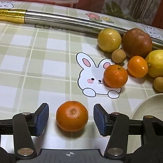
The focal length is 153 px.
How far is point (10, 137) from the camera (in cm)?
13.9
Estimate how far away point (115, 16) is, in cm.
62.9
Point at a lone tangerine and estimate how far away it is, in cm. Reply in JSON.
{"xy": [71, 115], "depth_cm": 14.8}
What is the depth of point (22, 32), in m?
0.273
